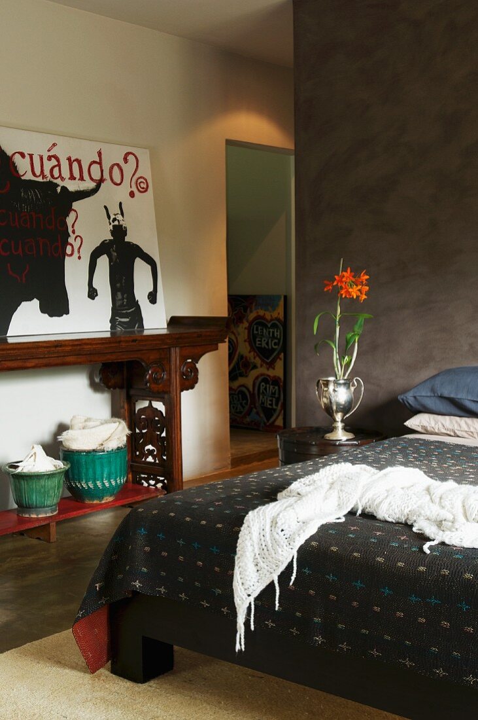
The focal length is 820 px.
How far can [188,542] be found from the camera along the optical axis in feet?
6.60

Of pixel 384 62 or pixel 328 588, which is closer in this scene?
pixel 328 588

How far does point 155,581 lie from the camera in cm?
208

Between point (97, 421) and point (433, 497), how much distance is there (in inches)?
90.9

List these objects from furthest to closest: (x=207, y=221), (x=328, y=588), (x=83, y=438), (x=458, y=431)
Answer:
(x=207, y=221), (x=83, y=438), (x=458, y=431), (x=328, y=588)

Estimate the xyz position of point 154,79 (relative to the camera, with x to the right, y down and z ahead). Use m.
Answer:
(-0.47, -1.55, 4.52)

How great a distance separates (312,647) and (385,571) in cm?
29

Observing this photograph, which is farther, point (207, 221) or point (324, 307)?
point (207, 221)

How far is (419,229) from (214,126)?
1741 mm

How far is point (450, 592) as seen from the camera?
5.20ft

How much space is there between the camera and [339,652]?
1755mm

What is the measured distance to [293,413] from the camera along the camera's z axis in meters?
6.07

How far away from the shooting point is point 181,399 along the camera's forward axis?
4656 millimetres

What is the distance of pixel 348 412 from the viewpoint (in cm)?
342

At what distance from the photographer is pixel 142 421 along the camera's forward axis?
4223 mm

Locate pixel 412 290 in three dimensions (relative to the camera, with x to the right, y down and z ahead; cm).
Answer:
(78, -31, 367)

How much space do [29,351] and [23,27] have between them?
166cm

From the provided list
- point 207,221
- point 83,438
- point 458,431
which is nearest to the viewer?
point 458,431

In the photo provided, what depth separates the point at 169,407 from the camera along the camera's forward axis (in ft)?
13.2

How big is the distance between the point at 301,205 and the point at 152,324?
41.7 inches

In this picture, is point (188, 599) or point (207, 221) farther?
point (207, 221)

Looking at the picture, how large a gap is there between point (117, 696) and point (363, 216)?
244 centimetres

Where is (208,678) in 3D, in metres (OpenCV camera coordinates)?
(-0.08, 0.87, 2.24)
